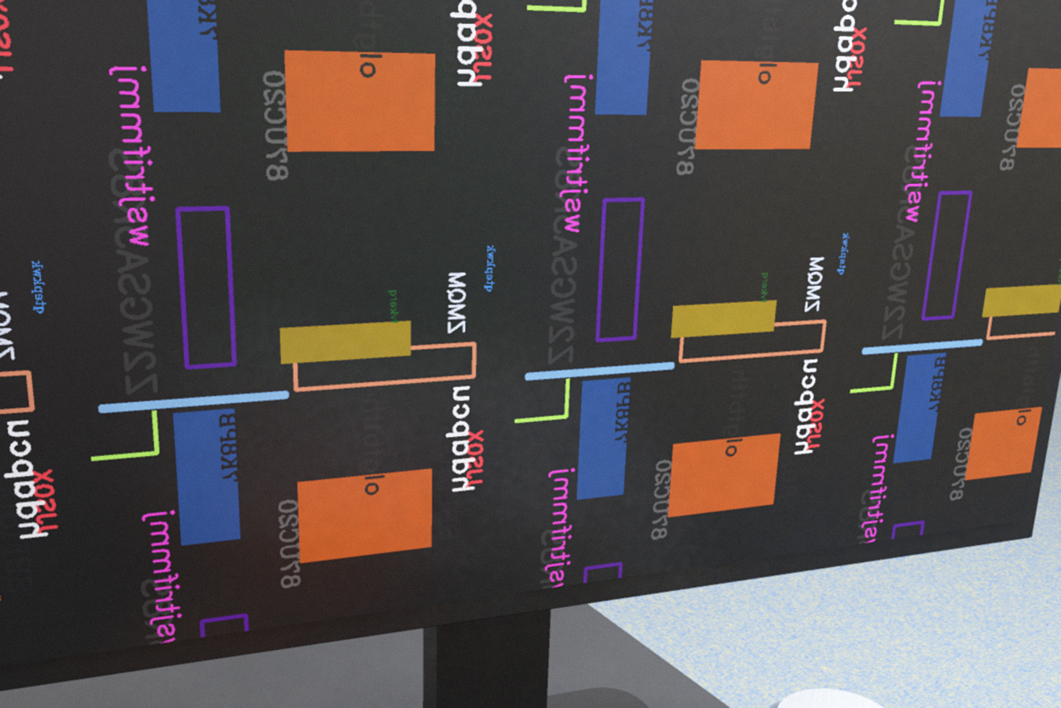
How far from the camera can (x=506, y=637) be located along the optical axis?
0.51 metres

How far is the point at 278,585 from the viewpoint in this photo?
458mm

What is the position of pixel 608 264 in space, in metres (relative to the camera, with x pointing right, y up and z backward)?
(0.033, 0.038, -0.467)

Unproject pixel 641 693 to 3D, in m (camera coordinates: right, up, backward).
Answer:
(0.065, -0.199, -0.649)

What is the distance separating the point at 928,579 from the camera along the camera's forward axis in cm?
262.7

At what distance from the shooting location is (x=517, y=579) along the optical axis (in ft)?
1.63

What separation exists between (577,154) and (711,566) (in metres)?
0.21

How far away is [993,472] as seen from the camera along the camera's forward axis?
1.881ft

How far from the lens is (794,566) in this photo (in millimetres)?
547

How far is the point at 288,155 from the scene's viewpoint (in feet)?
1.35

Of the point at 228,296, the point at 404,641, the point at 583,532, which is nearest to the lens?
the point at 228,296

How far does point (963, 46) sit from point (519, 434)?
264 millimetres

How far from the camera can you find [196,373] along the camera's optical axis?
1.385 feet

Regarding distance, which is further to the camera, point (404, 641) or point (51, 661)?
point (404, 641)

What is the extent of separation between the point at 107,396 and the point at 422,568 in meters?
0.15

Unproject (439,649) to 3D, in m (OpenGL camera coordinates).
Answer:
(-0.041, -0.135, -0.504)

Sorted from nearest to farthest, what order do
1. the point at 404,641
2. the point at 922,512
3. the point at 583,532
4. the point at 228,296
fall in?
the point at 228,296 → the point at 583,532 → the point at 922,512 → the point at 404,641

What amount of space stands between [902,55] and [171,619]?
1.283 ft

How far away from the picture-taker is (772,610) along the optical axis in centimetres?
246.3

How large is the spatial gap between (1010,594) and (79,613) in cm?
254.0

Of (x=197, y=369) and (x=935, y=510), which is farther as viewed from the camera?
(x=935, y=510)

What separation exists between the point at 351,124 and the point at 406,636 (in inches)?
15.36
